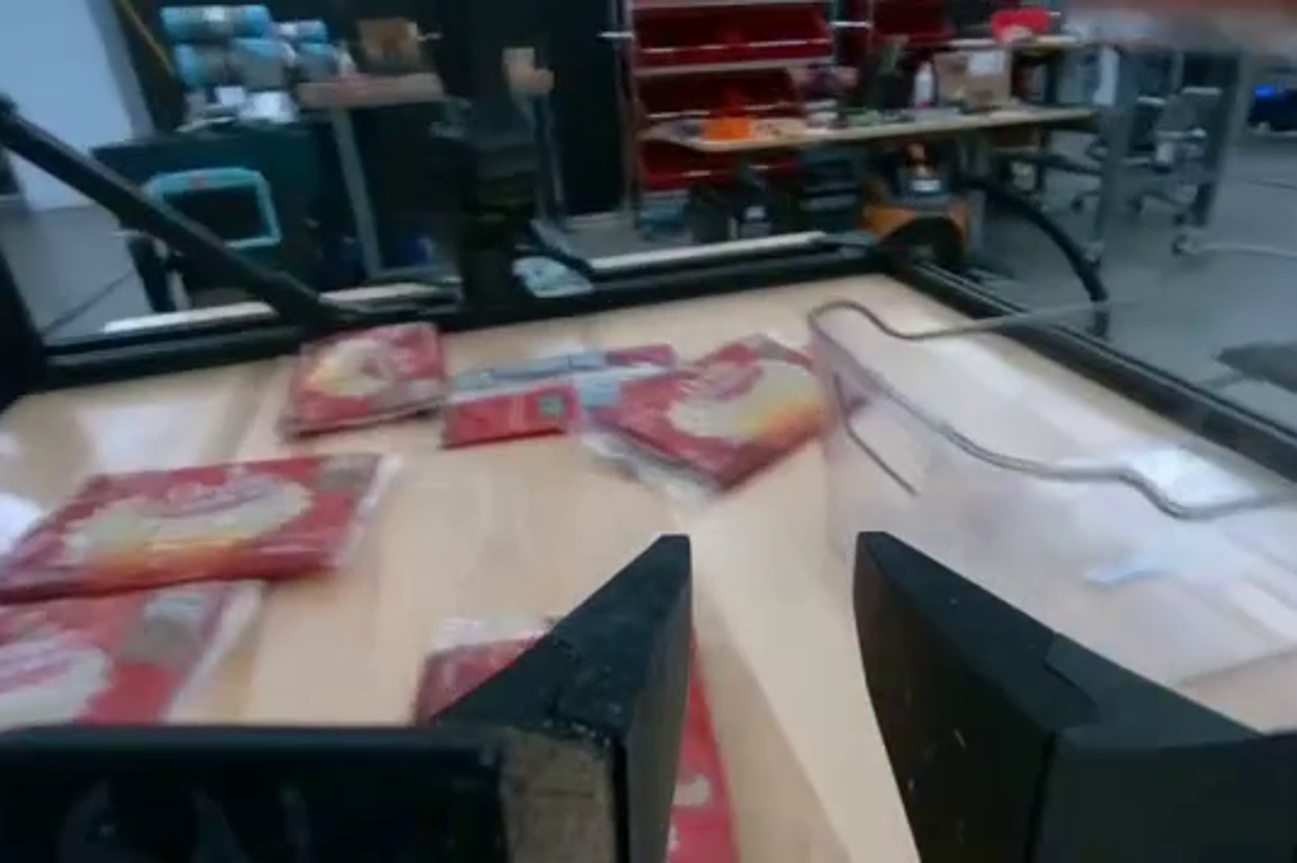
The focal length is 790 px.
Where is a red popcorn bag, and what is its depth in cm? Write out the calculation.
Location: (254, 520)
Edges: (18, 542), (365, 510)
Size in pixels = √((365 − 18)² + (542 − 510)²) = 348 px
Physical size ≈ 16.4 cm
Distance from the camera = focal length × physical size ÷ size in pixels = 790 × 16.4 ÷ 348 = 37.2 cm
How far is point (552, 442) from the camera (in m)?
0.47
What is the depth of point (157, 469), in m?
0.46
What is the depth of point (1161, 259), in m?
3.52
